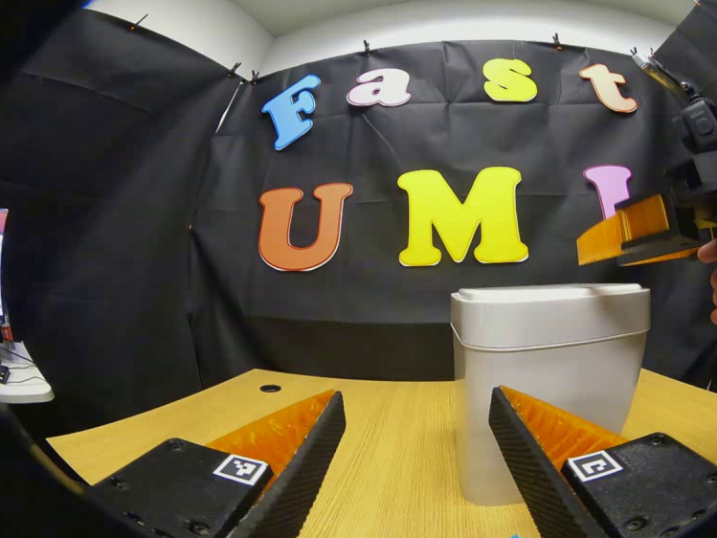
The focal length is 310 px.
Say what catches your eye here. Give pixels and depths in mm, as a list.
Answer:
- wooden desk [386, 470]: 338 mm
- white desktop bin [547, 373]: 192 mm

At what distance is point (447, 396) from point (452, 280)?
32.0 cm

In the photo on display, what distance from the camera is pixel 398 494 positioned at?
278 mm

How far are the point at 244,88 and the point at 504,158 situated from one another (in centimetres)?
106.2

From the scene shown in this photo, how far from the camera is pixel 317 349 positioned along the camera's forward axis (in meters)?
0.797

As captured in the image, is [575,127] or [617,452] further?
[575,127]

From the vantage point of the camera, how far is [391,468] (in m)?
0.341

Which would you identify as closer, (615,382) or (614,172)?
(615,382)

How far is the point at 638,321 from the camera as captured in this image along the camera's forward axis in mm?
172

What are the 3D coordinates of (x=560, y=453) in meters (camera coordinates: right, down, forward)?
(0.066, 0.076, 0.071)

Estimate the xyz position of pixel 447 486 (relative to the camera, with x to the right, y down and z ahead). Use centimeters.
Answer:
(9.3, 31.7, 28.3)

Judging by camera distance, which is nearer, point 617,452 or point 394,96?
point 617,452

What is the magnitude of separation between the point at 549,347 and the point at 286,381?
0.691 m

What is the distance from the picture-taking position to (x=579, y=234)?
2.076 ft

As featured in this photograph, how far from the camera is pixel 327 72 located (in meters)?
0.928

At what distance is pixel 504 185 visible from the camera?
70.9cm

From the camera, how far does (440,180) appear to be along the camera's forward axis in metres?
0.761

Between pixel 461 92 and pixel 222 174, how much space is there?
83.9 cm
